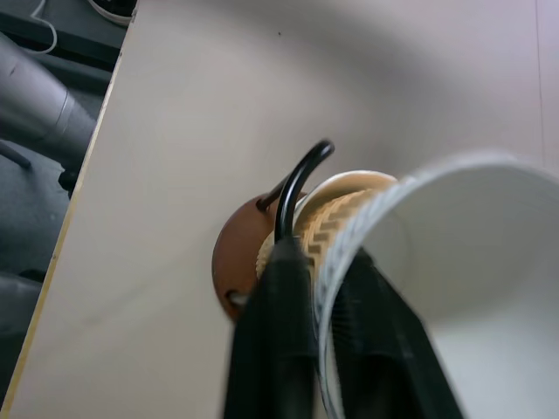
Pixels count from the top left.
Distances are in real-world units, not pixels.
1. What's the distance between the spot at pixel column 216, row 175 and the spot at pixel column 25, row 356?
6.1 inches
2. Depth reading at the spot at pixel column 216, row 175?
9.7 inches
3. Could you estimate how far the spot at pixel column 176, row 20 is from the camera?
10.2 inches
